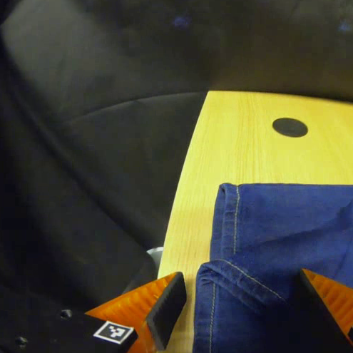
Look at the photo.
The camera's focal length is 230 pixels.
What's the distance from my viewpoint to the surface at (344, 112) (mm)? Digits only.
317
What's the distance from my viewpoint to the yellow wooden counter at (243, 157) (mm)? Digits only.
264
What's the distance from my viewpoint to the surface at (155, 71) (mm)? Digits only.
378
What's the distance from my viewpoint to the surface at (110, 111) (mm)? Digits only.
442
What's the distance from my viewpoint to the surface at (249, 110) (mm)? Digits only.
346
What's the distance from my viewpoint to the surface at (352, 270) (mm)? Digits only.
123
